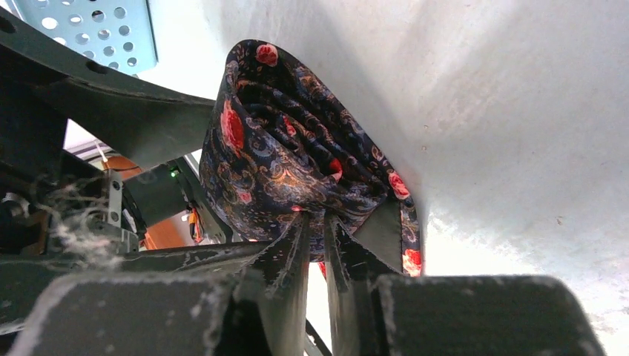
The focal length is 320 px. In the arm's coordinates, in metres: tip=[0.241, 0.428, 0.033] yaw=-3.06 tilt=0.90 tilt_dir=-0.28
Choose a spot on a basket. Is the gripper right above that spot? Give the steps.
Basket: pixel (101, 27)
Where the gripper would land: (349, 197)
Error right in the image ≈ -0.225 m
Error up in the image ≈ 0.060 m
Image right, in the arm's axes = (cos(yaw), sin(yaw)) = (cos(-3.06), sin(-3.06)) = (-0.997, -0.082)
Image up, in the arm's axes = (-sin(yaw), cos(yaw)) = (0.082, -0.997)
Move = error right × image right + error up × image up = -0.225 × (-0.997, -0.082) + 0.060 × (0.082, -0.997) = (0.229, -0.041) m
New position = tip + move = (0.241, 0.428) + (0.229, -0.041) = (0.470, 0.387) m
Distance to move = √(0.229² + (-0.041)²) = 0.233 m
Lined up (within 0.02 m)? 0.233 ≥ 0.02, so no
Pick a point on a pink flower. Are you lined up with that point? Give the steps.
Pink flower: pixel (400, 190)
Where the gripper would land: (349, 197)
Error right in the image ≈ 0.031 m
Error up in the image ≈ 0.025 m
Image right, in the arm's axes = (cos(yaw), sin(yaw)) = (cos(-3.06), sin(-3.06)) = (-0.997, -0.082)
Image up, in the arm's axes = (-sin(yaw), cos(yaw)) = (0.082, -0.997)
Move = error right × image right + error up × image up = 0.031 × (-0.997, -0.082) + 0.025 × (0.082, -0.997) = (-0.029, -0.027) m
New position = tip + move = (0.241, 0.428) + (-0.029, -0.027) = (0.212, 0.401) m
Distance to move = √((-0.029)² + (-0.027)²) = 0.040 m
Lined up (within 0.02 m)? 0.040 ≥ 0.02, so no
